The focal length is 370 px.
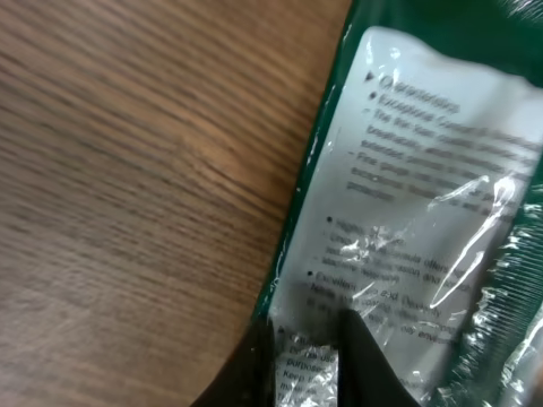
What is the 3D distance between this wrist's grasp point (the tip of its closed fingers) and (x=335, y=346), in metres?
0.012

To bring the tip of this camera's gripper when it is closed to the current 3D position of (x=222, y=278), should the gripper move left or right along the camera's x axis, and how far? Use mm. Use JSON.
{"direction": "left", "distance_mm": 22}

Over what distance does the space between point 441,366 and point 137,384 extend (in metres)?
0.085

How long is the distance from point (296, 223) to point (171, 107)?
0.043m

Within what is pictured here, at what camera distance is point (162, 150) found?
3.76 inches

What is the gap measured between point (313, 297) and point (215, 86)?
0.061m

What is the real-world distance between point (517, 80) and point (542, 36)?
1.6 cm

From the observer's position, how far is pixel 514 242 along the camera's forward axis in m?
0.091

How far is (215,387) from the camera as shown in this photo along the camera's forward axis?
0.064m

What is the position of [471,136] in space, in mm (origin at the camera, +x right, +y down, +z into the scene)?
(50, -17, 88)

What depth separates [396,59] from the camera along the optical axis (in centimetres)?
9.0

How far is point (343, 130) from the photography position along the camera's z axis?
9.2 cm

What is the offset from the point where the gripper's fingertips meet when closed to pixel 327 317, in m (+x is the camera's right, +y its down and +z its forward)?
(0.007, -0.003, 0.004)

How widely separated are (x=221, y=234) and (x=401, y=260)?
0.048 m

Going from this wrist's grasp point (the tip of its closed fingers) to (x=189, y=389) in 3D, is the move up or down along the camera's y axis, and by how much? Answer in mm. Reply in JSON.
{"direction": "down", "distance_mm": 19}

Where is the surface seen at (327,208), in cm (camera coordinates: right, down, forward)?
(1.5, 0.1, 9.5)

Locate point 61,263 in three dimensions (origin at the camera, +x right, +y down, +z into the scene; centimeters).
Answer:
(-5.3, 1.5, 9.9)

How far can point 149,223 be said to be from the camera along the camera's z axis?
0.098 metres

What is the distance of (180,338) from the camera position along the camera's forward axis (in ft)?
0.341

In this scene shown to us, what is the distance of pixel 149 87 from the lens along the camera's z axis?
0.093 metres

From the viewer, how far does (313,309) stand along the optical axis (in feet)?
0.326

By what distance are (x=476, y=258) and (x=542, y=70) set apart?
0.169ft
